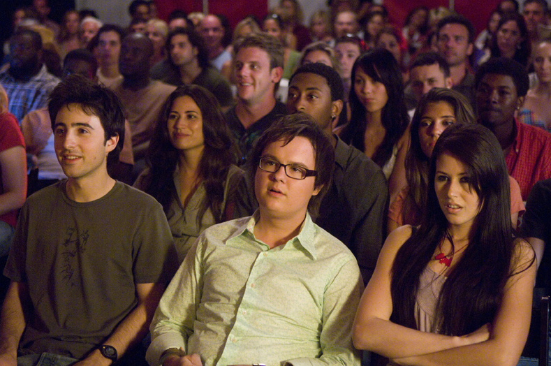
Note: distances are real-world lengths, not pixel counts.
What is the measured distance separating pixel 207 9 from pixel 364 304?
694cm

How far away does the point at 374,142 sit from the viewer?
321 cm

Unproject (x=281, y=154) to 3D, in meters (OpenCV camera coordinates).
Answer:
(0.02, -0.08, 1.85)

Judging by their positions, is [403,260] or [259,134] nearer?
[403,260]

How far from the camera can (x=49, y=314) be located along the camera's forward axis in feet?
6.46

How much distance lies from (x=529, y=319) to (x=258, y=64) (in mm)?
2463

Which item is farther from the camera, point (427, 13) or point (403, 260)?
point (427, 13)

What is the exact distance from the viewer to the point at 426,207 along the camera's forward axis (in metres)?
1.89

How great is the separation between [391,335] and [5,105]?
2.25 meters

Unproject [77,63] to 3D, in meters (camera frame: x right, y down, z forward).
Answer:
(-1.47, -0.89, 4.72)

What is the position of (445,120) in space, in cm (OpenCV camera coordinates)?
(67, -24, 249)

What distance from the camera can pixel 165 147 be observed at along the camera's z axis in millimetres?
2796

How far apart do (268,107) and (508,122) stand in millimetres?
1352

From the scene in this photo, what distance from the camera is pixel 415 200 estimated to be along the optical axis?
7.64ft

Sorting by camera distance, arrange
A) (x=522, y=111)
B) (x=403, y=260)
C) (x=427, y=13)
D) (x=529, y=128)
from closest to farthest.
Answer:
(x=403, y=260) → (x=529, y=128) → (x=522, y=111) → (x=427, y=13)

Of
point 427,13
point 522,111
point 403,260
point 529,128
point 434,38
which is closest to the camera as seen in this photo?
point 403,260

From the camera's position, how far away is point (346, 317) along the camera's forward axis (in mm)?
1769

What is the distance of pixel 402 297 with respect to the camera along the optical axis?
177 centimetres

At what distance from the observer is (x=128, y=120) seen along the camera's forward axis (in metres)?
4.61

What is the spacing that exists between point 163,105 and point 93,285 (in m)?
1.09

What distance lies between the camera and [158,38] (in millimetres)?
6424

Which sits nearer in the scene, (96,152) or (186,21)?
(96,152)

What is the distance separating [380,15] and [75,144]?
5.20 m
